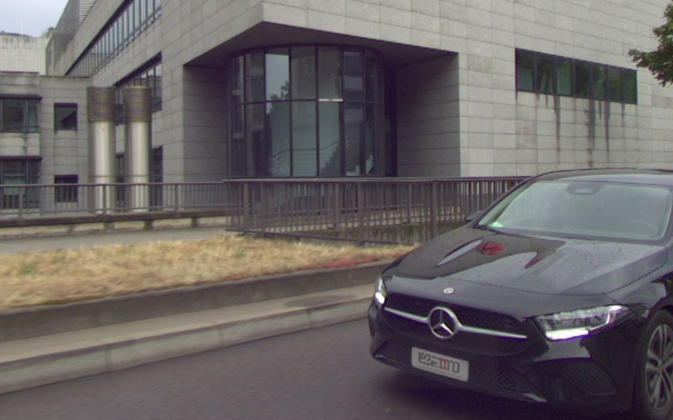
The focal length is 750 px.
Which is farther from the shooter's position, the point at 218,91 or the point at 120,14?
the point at 120,14

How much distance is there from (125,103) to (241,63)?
4.16m

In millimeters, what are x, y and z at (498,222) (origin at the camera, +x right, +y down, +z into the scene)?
(1193, 81, 5812)

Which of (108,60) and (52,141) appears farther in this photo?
(52,141)

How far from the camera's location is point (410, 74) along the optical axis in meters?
27.8

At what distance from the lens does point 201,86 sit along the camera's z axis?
26.7 metres

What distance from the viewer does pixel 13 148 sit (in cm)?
4376

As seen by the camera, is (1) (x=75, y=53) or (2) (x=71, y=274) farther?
(1) (x=75, y=53)

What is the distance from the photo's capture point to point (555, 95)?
96.9 ft

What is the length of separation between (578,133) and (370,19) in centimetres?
1282

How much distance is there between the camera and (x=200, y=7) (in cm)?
2387

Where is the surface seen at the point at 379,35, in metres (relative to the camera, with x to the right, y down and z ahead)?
(1.23, -4.93, 21.95)

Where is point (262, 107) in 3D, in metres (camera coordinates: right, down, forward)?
(-2.56, -3.33, 25.18)

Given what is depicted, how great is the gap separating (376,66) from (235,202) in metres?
11.6

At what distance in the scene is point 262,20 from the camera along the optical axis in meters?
18.9

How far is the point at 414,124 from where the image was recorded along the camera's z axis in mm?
27642

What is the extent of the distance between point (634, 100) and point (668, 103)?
12.3 feet

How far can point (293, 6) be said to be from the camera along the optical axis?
19380 mm

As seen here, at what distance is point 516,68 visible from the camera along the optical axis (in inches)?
1081

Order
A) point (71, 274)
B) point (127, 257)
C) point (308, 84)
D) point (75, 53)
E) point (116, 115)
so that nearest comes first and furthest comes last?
point (71, 274), point (127, 257), point (116, 115), point (308, 84), point (75, 53)

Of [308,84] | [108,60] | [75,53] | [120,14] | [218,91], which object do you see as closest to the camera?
[308,84]

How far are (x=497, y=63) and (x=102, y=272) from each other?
21333 millimetres

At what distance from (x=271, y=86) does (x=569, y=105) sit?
12.5 meters
